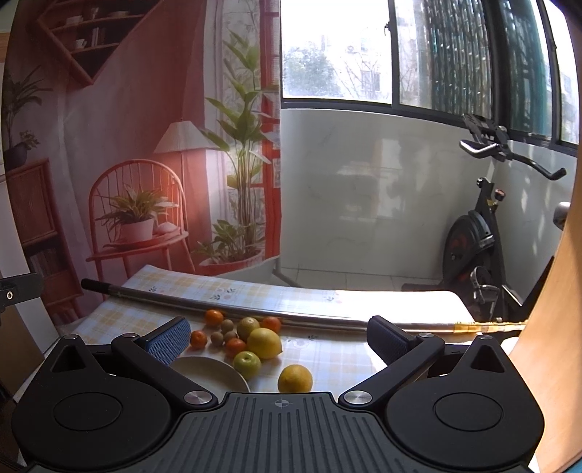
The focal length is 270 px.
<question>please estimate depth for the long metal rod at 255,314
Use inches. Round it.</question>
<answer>The depth of the long metal rod at 255,314 is 22 inches.</answer>
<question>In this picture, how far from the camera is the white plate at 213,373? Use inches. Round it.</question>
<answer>From the lens, the white plate at 213,373 is about 17 inches away.</answer>
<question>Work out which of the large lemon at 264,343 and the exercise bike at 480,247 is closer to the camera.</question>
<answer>Comparing the large lemon at 264,343 and the exercise bike at 480,247, the smaller distance from the camera belongs to the large lemon.</answer>
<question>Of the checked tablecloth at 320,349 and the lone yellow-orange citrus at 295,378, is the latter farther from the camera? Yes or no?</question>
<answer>no</answer>
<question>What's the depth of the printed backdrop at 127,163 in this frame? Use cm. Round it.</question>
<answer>The printed backdrop at 127,163 sits 88 centimetres from the camera.</answer>
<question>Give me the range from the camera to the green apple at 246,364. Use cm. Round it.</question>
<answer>The camera is separated from the green apple at 246,364 by 42 centimetres.</answer>
